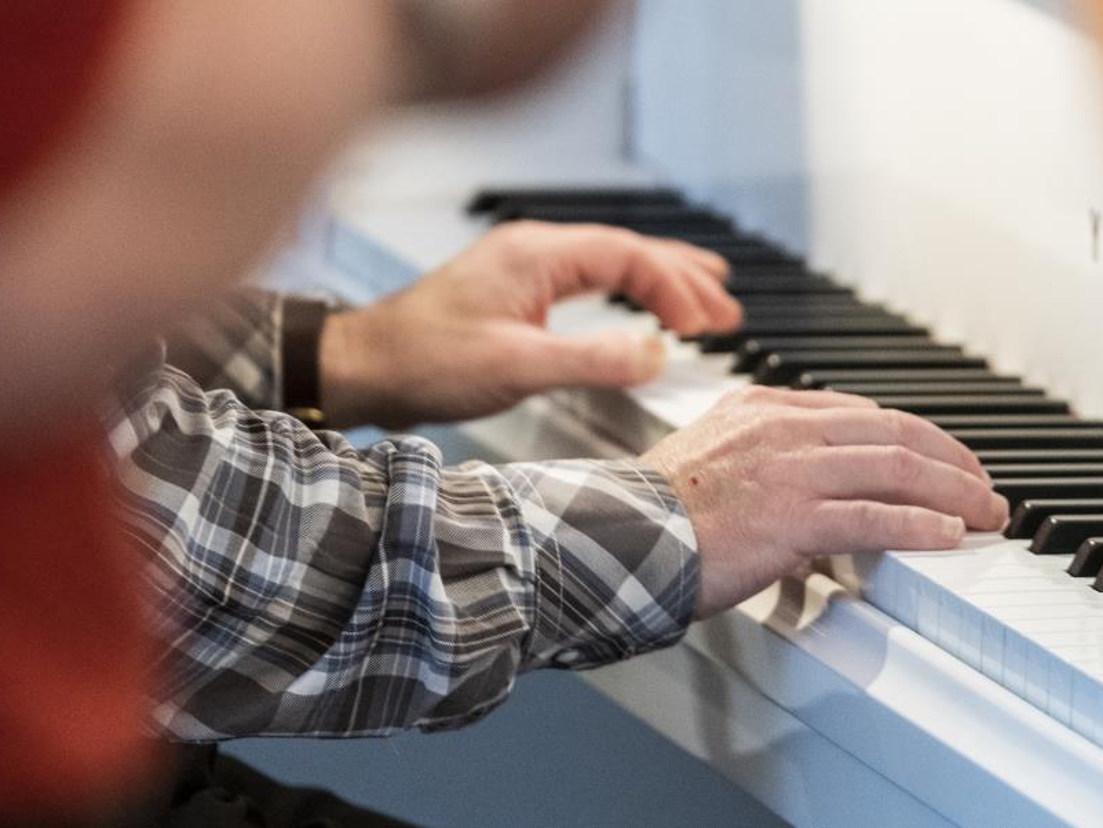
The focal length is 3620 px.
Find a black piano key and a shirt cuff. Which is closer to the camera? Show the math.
Black piano key: at (857, 360), depth ≈ 165.0 cm
Shirt cuff: at (603, 560), depth ≈ 141.8 cm
Depths: 141.8 < 165.0
Closer: shirt cuff
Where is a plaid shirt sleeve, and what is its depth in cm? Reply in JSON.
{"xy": [376, 568], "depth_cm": 138.7}
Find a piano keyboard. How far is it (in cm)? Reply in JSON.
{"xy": [1065, 482], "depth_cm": 144.9}
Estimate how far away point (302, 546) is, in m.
1.38
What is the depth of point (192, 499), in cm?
135.4
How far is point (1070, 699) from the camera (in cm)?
126.7
